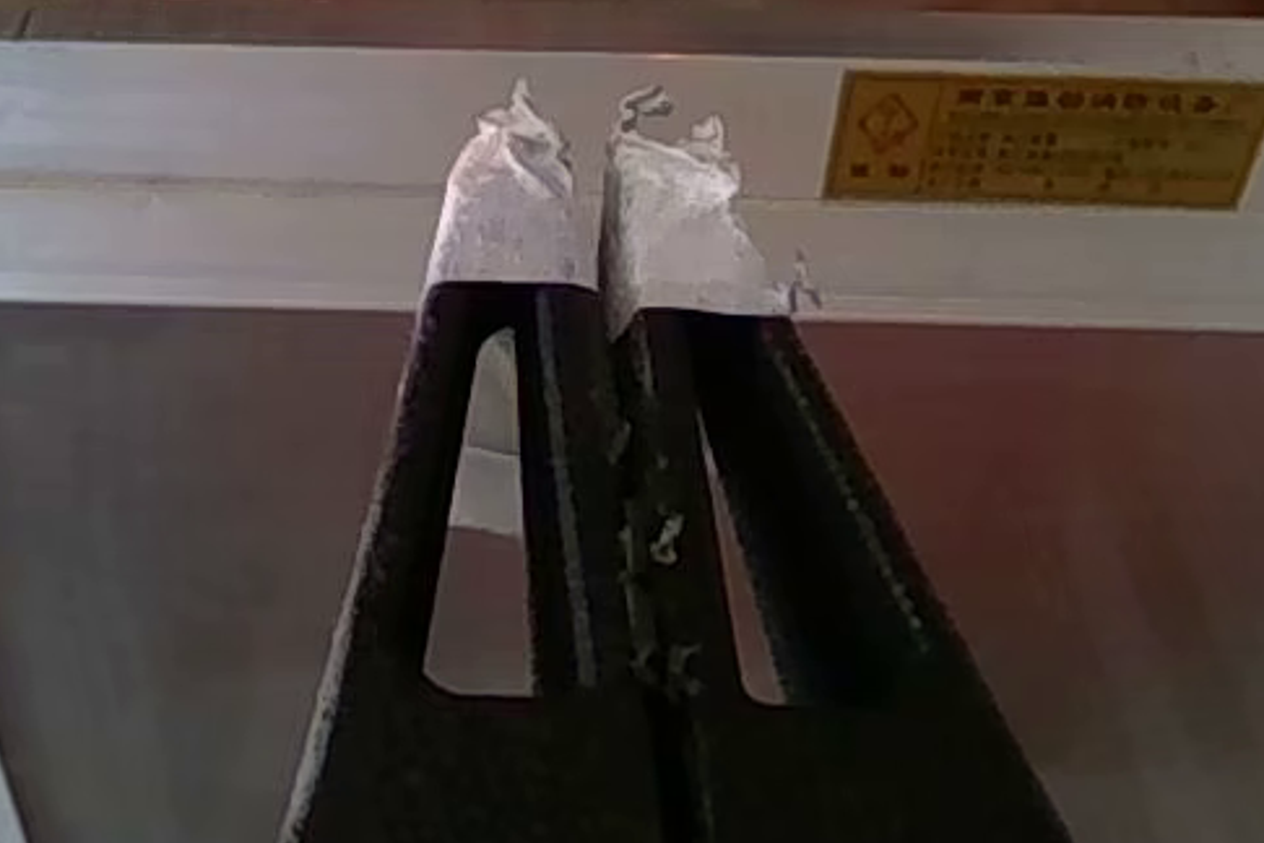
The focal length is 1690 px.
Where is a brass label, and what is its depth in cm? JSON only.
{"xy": [1046, 136], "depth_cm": 35.9}
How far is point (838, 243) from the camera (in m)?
0.382
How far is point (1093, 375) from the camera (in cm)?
40.8
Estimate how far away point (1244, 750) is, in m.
0.506
